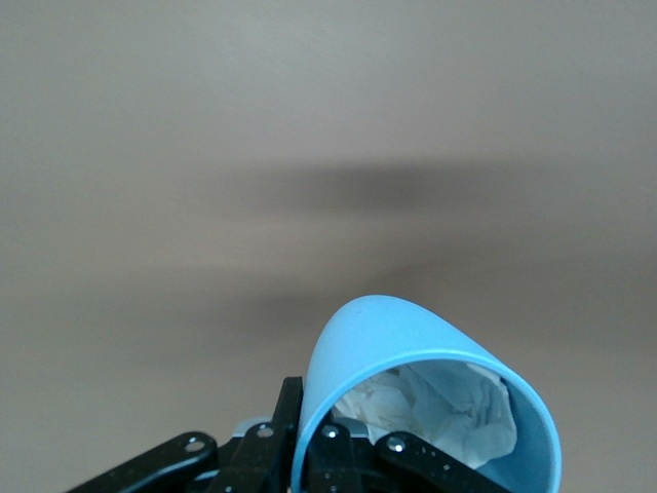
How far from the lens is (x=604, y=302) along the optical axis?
0.285 metres

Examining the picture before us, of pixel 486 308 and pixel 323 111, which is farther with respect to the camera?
pixel 486 308

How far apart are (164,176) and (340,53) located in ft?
0.442

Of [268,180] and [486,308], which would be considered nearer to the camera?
[268,180]

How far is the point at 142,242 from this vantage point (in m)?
0.275

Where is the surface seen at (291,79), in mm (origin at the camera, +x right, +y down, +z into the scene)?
(-24, -103, 237)

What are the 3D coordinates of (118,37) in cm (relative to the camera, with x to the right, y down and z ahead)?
(-12.5, -12.5, 23.1)

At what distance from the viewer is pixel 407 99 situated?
0.240 m

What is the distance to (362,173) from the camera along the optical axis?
0.840 ft

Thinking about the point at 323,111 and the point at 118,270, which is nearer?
the point at 323,111

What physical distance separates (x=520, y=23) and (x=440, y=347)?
0.205m

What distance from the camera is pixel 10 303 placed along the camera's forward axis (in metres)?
0.293

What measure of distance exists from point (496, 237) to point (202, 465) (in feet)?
0.752

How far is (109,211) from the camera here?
0.267 m

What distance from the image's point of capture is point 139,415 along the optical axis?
1.071 ft

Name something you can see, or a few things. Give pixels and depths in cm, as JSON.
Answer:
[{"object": "carried cup", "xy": [410, 355], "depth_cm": 11.9}]

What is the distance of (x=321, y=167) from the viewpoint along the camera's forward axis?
25.5 cm

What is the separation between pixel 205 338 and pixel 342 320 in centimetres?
15.8
